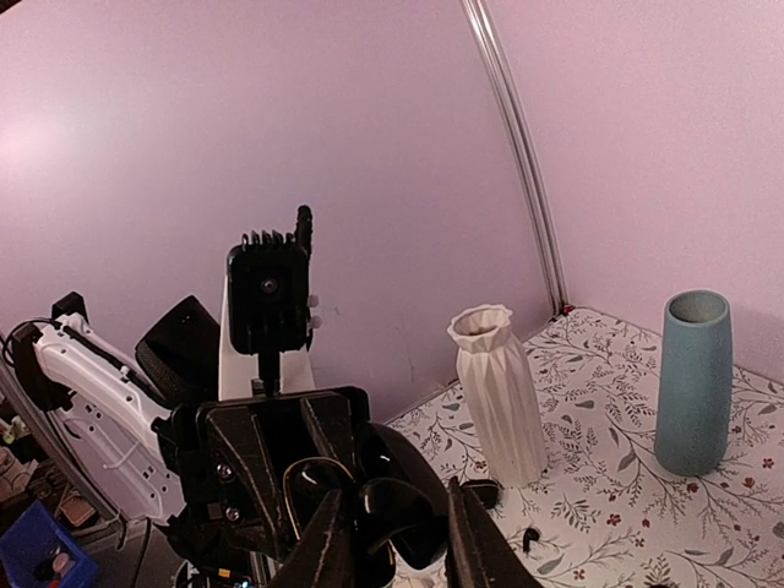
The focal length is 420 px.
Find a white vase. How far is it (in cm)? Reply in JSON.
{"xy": [502, 392], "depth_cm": 42.3}
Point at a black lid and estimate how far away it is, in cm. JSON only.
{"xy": [418, 502], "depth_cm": 9.8}
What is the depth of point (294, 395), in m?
0.195
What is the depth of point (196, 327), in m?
0.250
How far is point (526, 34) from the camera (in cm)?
60.5
